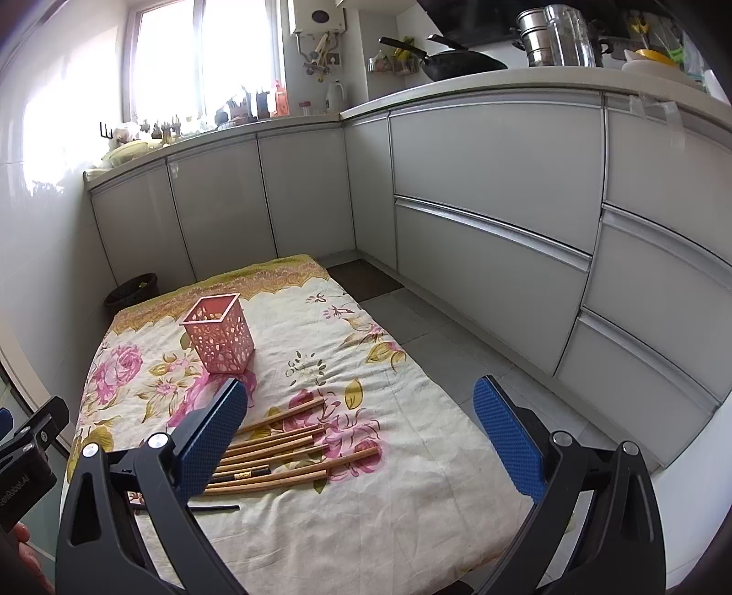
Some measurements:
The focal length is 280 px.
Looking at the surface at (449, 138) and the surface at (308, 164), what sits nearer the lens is the surface at (449, 138).
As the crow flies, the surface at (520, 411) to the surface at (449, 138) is 76 cm.
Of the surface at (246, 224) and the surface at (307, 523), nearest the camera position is the surface at (307, 523).
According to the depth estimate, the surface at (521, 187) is 51 cm from the camera.
